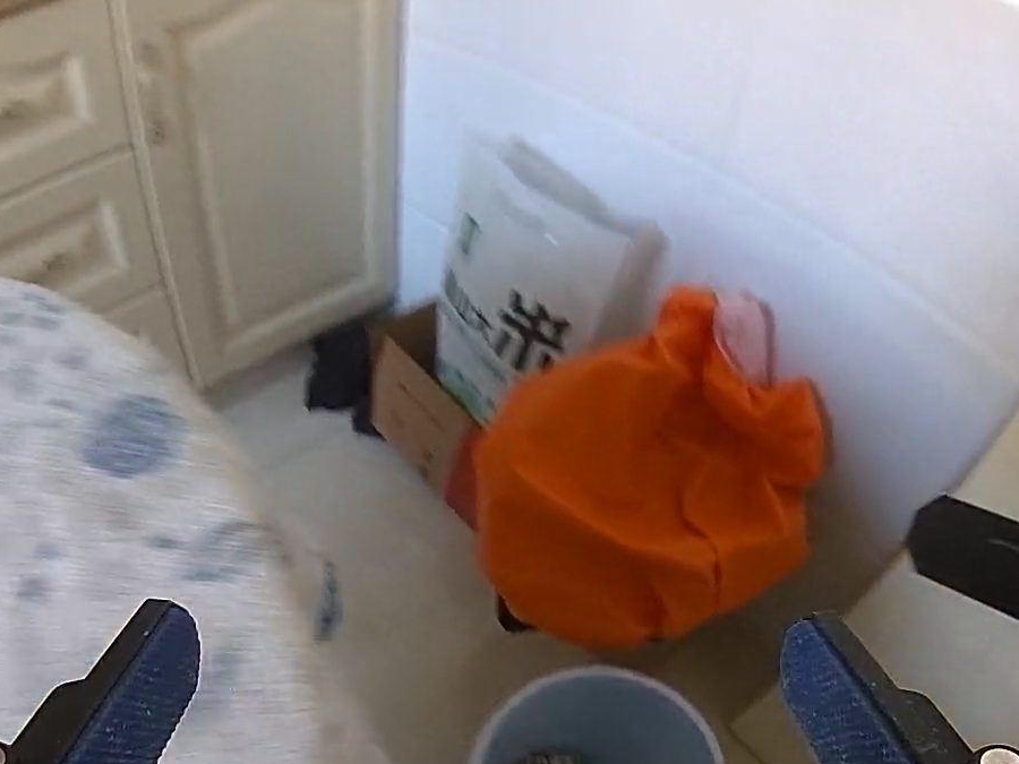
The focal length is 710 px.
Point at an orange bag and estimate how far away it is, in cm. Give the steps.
Position in the image: (643, 480)
Edges: (491, 580), (810, 385)
Span in pixels = √((810 − 491)² + (580 − 385)²) = 374 px
Physical span ≈ 37.4 cm
Distance from the camera = focal length × physical span / span in pixels = 710 × 37.4 / 374 = 71.0 cm
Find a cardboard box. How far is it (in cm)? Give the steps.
Position in the image: (417, 419)
Edges: (387, 319), (462, 517)
Span in pixels = √((462 − 387)² + (517 − 319)²) = 212 px
Physical span ≈ 31.1 cm
Distance from the camera = focal length × physical span / span in pixels = 710 × 31.1 / 212 = 104.2 cm
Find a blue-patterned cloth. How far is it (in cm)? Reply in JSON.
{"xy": [15, 475], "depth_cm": 21.9}
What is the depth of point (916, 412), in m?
0.600
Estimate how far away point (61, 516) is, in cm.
21.0
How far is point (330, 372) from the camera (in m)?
1.176
